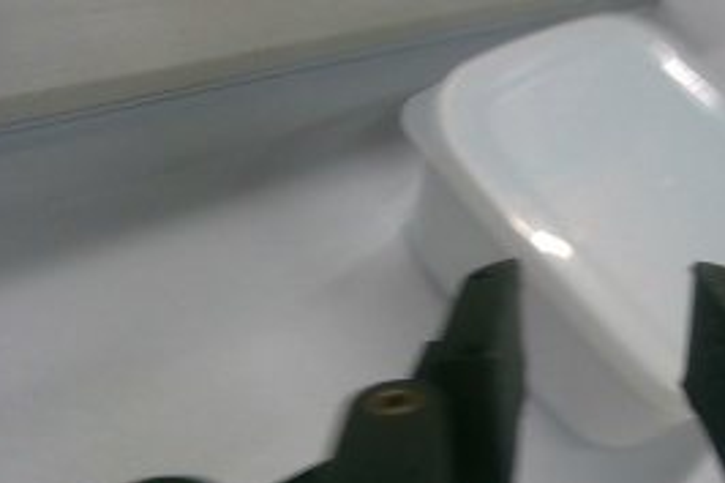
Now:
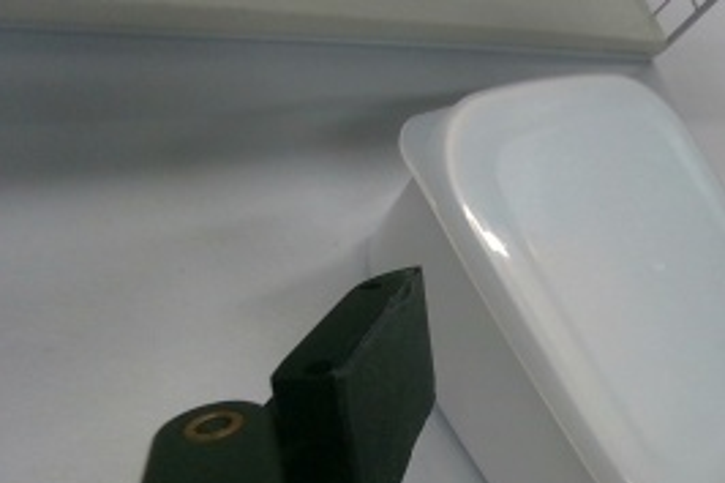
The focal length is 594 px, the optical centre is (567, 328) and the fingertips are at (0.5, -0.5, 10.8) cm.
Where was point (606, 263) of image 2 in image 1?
[617, 193]
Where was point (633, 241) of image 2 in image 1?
[641, 167]
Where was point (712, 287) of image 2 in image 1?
out of view
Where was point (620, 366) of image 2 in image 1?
[643, 281]
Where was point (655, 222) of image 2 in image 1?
[661, 145]
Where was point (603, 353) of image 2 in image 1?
[624, 272]
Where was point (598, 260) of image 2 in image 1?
[608, 192]
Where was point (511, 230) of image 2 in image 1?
[518, 181]
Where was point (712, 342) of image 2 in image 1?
out of view
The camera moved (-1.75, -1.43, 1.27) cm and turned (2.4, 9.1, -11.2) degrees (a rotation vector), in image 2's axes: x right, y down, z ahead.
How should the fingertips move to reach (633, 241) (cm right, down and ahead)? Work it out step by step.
In image 1: (641, 167)
Lens distortion: small
Without the rotation = (641, 167) rotated by (-2.4, -9.1, 11.2) degrees = (573, 203)
Disparity in x = 573 - 633 = -60 px
Pixels from centre = 573 - 567 = 6 px
Depth = (focal length * move right - pixels from centre * move ahead) / disparity = (594 * (-1.75) - 6 * 1.27) / (-60) = (-1039.5 - 7.62) / (-60) = -1047.12 / (-60) = 17.5 cm
Right of the camera = (x - centre x) * depth / focal length = (633 - 567) * 17.5 / 594 = 1.9 cm
Down from the camera = (y - centre y) * depth / focal length = (241 - 328) * 17.5 / 594 = -2.6 cm
Offset = (right, down, depth) - fingertips = (1.9, -2.6, 17.5) - (0.5, -0.5, 10.8) = (1.4, -2.1, 6.7) cm
Between the fingers? no
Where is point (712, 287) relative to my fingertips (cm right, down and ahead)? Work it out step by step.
In image 1: out of view, so can't triangulate
Depth by eye: about 18.3 cm
Right of the camera = (x - centre x) * depth / focal length = (712 - 567) * 18.3 / 594 = 4.5 cm
Down from the camera = (y - centre y) * depth / focal length = (287 - 328) * 18.3 / 594 = -1.3 cm
Offset = (right, down, depth) - fingertips = (4.5, -1.3, 18.3) - (0.5, -0.5, 10.8) = (4.0, -0.8, 7.5) cm
Between the fingers? no
